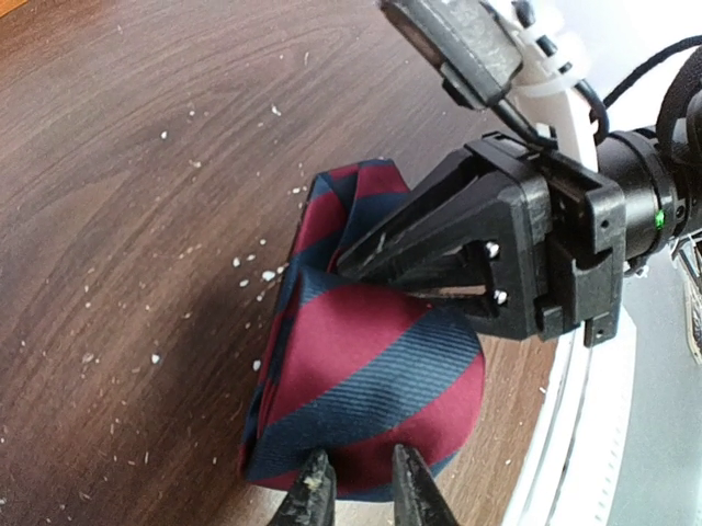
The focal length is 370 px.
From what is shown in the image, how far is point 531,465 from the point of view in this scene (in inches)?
7.60

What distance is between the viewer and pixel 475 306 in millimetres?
142

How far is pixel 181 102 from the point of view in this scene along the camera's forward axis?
169 millimetres

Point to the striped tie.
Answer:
[374, 384]

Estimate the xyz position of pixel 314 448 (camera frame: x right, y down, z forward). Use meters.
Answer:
(-0.012, 0.046, 0.089)

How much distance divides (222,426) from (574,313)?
0.14 m

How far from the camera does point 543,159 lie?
12.4cm

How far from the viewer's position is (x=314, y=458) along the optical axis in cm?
8.3

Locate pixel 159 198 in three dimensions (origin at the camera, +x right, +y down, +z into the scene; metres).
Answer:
(-0.091, -0.034, 0.148)

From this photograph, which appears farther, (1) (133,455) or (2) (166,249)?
(2) (166,249)

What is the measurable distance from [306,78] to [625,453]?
396 millimetres

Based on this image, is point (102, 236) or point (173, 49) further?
point (173, 49)

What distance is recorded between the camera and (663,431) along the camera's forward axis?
293 mm

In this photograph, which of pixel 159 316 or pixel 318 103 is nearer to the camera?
pixel 159 316

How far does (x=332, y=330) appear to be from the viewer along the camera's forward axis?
0.309 feet

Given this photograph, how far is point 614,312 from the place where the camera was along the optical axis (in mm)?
110

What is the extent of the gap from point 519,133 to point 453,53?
43 millimetres

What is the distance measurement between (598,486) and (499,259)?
238mm
